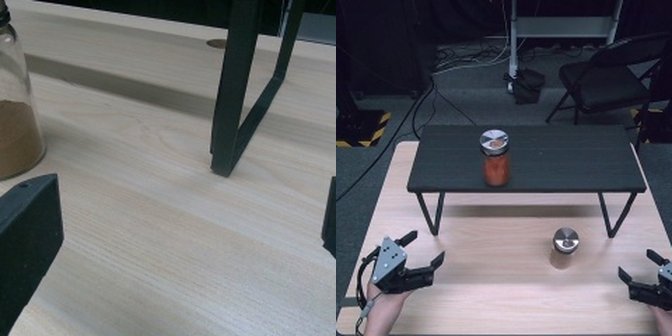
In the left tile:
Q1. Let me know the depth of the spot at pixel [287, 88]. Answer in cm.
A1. 24.5

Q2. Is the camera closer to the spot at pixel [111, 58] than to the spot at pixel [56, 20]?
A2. yep

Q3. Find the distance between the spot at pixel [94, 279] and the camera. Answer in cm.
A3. 10.0

